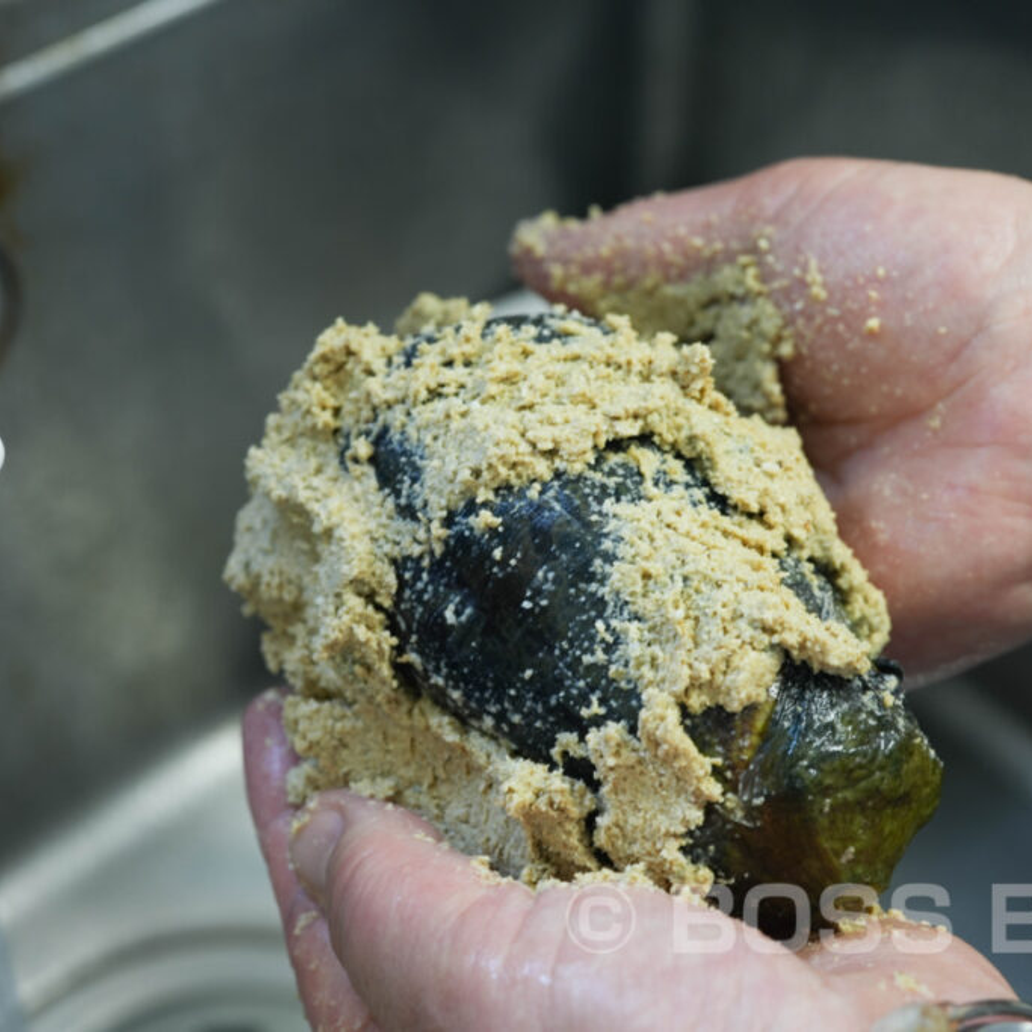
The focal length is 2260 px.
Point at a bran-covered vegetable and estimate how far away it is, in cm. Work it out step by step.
Position in the image: (571, 611)
Edges: (275, 413), (913, 828)
Apparent span = sqrt((913 - 275)^2 + (828 - 413)^2) = 761 px
Actual span: about 12.3 cm
Distance from the camera = focal length * actual span / apparent span = 2260 * 12.3 / 761 = 36.5 cm
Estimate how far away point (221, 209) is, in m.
0.51
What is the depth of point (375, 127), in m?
0.53
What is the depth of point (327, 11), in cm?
50.8
